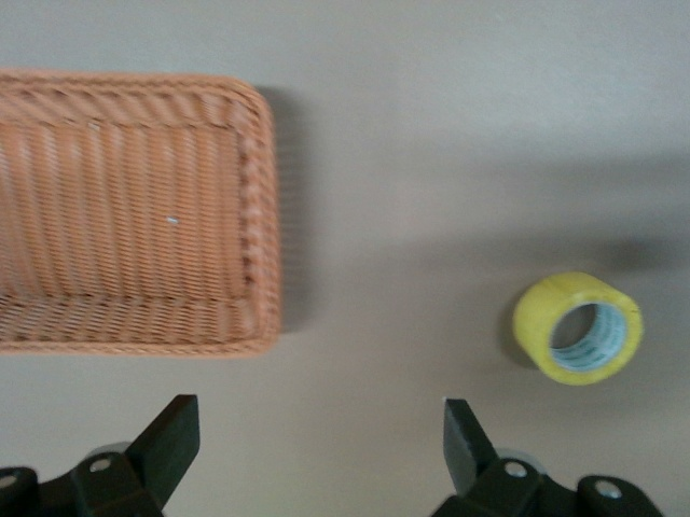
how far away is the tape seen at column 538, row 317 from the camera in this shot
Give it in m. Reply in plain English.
0.414 metres, roughly.

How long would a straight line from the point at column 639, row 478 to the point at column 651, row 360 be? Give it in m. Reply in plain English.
About 0.172 metres apart.

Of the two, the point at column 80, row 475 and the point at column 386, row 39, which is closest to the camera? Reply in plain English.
Closer: the point at column 80, row 475

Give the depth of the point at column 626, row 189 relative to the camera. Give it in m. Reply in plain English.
0.416 metres from the camera.

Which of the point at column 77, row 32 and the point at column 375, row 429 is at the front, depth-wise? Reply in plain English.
It looks like the point at column 77, row 32 is nearer.

